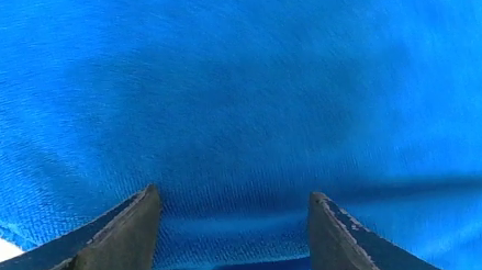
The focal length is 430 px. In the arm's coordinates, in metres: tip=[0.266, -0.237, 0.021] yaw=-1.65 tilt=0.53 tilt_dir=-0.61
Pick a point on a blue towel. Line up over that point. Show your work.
Blue towel: at (244, 47)
Where the gripper would land: (228, 192)
Gap right in the image ≈ 0.007 m
Gap up in the image ≈ 0.050 m
Image right, in the arm's axes = (cos(yaw), sin(yaw)) = (cos(-1.65), sin(-1.65)) = (-0.079, -0.997)
Image up, in the arm's axes = (-sin(yaw), cos(yaw)) = (0.997, -0.079)
Move = gap right * image right + gap up * image up = 0.007 * (-0.079, -0.997) + 0.050 * (0.997, -0.079) = (0.049, -0.011) m
New position = tip + move = (0.266, -0.237) + (0.049, -0.011) = (0.315, -0.248) m
Length of the move = sqrt(0.049^2 + (-0.011)^2) = 0.050 m
Lined up to begin with (within 0.02 m)? 0.050 >= 0.02, so no
